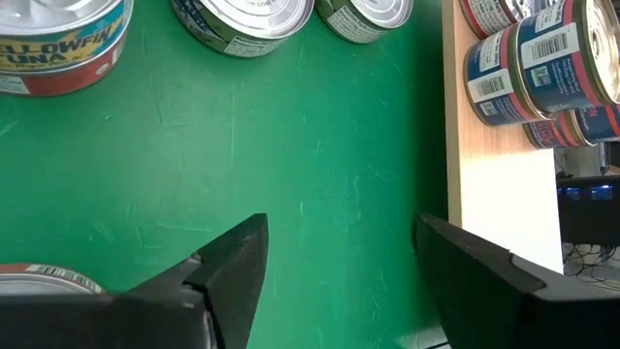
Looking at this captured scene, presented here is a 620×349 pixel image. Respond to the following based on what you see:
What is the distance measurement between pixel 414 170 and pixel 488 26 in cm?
14.2

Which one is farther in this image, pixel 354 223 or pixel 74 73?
pixel 354 223

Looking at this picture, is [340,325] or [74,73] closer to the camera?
[74,73]

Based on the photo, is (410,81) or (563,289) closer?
(563,289)

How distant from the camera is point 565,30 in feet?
0.68

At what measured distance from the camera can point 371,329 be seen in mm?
242

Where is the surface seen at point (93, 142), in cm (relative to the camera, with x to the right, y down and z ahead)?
(-10.7, -1.5, 15.5)

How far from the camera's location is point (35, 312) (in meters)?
0.04

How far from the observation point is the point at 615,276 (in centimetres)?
221.1

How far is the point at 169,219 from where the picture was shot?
170 mm

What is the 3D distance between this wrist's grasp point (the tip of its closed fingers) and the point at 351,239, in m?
0.14

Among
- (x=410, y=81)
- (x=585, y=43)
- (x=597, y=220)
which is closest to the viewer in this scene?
(x=585, y=43)

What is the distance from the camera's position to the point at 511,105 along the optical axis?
0.25m

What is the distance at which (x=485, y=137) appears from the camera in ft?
0.92

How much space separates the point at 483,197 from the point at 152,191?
0.840 feet

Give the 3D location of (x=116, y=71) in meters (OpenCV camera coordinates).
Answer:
(-0.101, -0.053, 0.164)

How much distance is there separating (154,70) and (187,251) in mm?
103

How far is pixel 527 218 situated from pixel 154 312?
36.1cm

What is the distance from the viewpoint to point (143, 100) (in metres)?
0.17

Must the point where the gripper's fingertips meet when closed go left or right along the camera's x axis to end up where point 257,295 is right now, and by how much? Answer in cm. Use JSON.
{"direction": "left", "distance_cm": 2.5}

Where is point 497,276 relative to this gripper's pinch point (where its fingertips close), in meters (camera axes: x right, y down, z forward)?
(0.029, 0.003, -0.045)

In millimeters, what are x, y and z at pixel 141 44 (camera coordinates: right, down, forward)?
(-92, -71, 172)

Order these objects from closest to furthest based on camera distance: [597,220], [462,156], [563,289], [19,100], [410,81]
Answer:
1. [563,289]
2. [19,100]
3. [462,156]
4. [410,81]
5. [597,220]

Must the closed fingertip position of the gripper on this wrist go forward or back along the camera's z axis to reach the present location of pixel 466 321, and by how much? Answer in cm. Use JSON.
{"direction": "back", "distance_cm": 3.3}

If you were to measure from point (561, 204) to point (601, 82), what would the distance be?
259.0 centimetres

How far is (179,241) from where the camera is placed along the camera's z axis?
17.2 centimetres

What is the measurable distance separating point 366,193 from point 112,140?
178 millimetres
